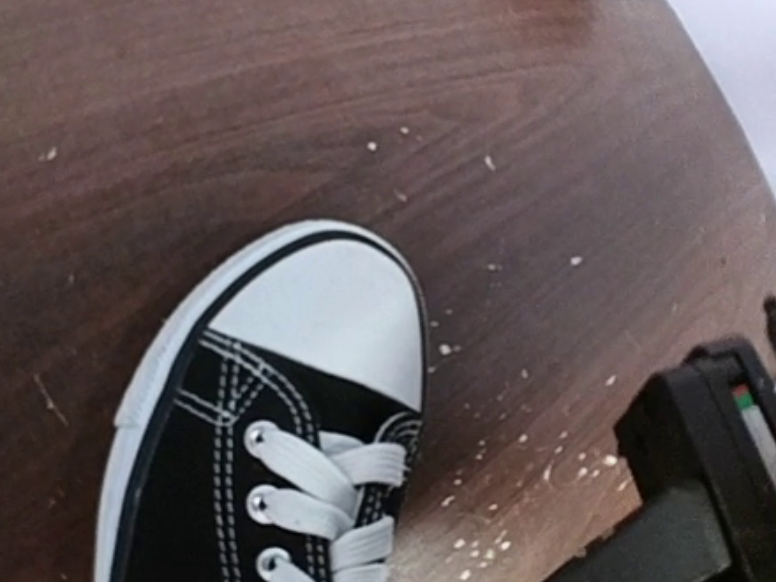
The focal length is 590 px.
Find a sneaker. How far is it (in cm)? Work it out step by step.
Location: (268, 415)
Opposite edges: (106, 472), (404, 483)
Size in pixels = √((404 − 106)² + (483 − 472)²) = 298 px
Real size ≈ 8.2 cm
Depth = focal length × real size / size in pixels = 590 × 8.2 / 298 = 16.2 cm
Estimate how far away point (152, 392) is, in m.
0.154
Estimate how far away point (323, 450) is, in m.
0.155
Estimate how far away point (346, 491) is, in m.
0.150
